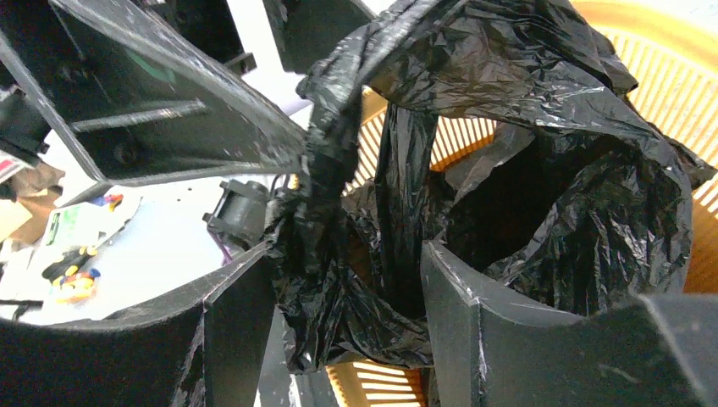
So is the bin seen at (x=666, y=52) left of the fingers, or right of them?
right

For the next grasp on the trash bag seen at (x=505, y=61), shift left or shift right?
right

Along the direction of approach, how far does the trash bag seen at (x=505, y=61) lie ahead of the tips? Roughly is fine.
~4 centimeters

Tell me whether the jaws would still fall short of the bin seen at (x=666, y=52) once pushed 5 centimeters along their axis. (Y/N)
Y

